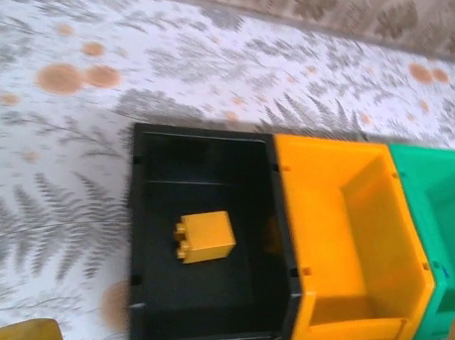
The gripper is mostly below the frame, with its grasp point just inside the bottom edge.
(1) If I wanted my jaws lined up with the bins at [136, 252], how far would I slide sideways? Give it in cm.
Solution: Left 7.6 cm
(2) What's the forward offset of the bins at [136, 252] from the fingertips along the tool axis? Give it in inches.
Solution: About 5.6 in
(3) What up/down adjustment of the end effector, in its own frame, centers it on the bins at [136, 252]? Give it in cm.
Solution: Down 7.5 cm
